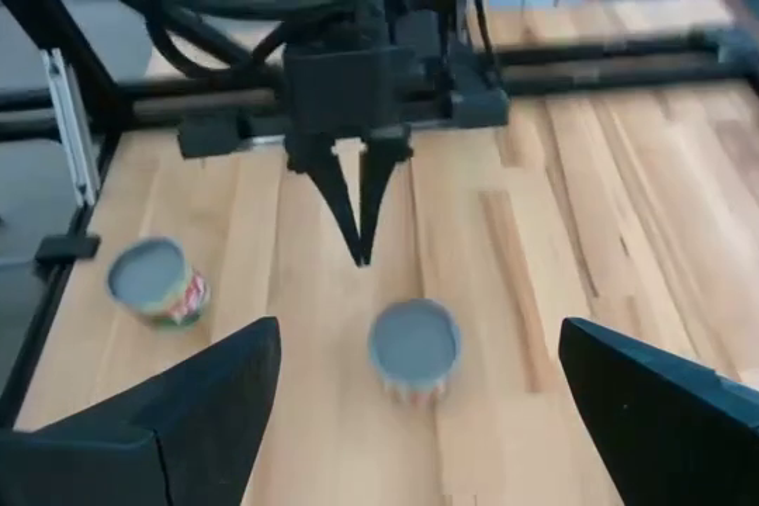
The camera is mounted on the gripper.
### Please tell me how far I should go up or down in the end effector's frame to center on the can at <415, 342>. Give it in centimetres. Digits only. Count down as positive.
11.4

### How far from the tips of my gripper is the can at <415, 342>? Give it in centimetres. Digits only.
21.8

